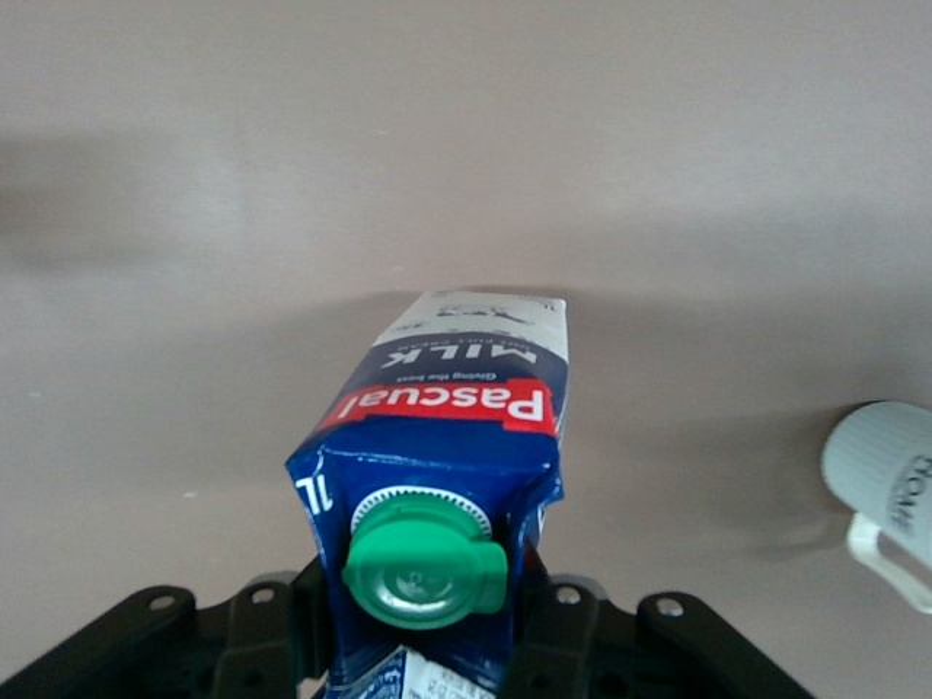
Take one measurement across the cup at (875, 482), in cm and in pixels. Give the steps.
True size ≈ 10.9 cm
Edge pixels: (875, 402), (875, 573)
Size in the image = 573 - 402 = 171 px
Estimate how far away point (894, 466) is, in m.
0.318
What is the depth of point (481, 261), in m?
0.344
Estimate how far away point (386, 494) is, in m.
0.123
